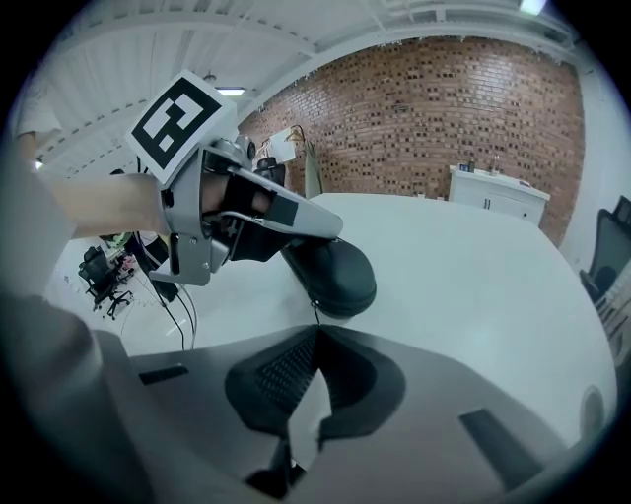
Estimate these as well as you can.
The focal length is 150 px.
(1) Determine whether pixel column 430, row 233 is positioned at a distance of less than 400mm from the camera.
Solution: yes
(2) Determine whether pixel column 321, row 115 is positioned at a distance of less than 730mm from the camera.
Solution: no
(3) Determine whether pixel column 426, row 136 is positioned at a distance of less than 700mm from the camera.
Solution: no
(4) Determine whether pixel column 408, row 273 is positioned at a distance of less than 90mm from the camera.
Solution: no
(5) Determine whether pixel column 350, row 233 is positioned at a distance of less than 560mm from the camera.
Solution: yes
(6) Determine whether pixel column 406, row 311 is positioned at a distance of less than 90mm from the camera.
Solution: no
